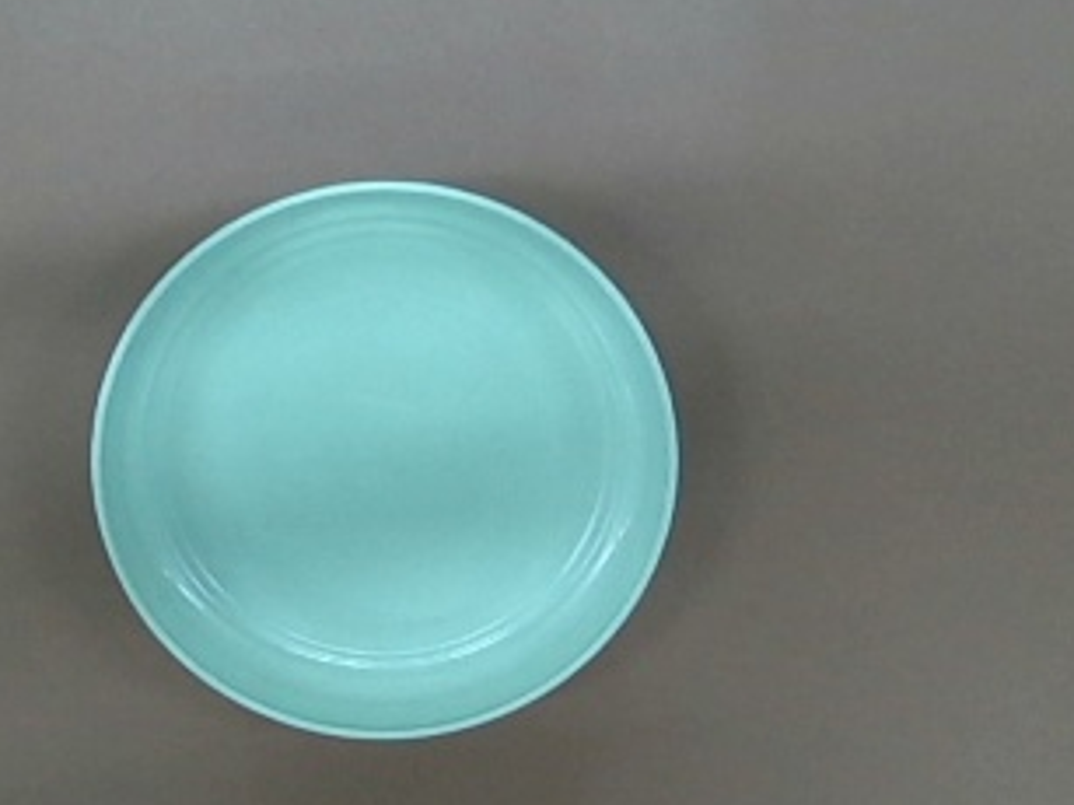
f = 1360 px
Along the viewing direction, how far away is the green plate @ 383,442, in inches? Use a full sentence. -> The depth of the green plate @ 383,442 is 18.9 inches.
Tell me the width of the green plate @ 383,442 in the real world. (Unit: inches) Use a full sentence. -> In reality, the green plate @ 383,442 is 7.7 inches wide.
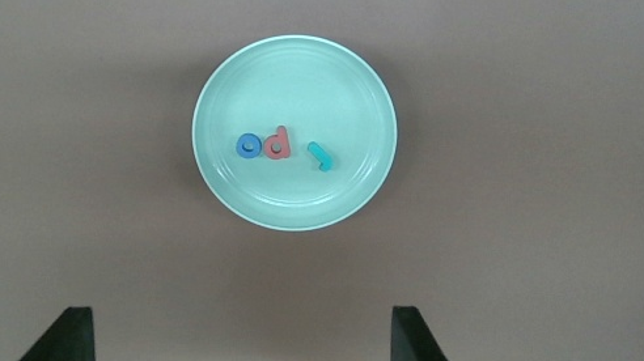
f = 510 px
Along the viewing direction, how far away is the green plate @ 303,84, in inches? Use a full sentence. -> The depth of the green plate @ 303,84 is 19.7 inches.
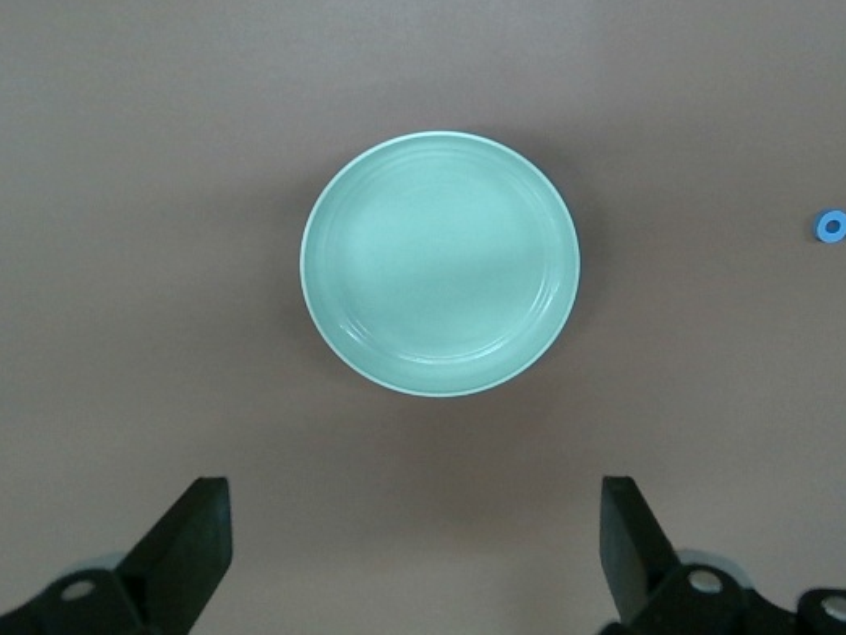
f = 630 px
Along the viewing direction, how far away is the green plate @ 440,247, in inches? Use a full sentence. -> The depth of the green plate @ 440,247 is 18.3 inches.
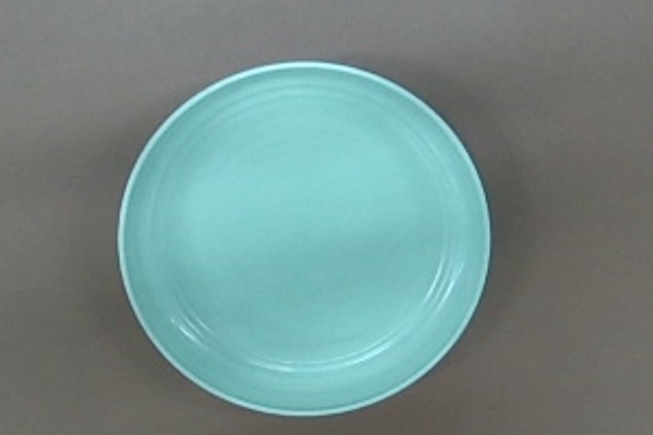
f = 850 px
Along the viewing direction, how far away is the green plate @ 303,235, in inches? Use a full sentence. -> The depth of the green plate @ 303,235 is 18.6 inches.
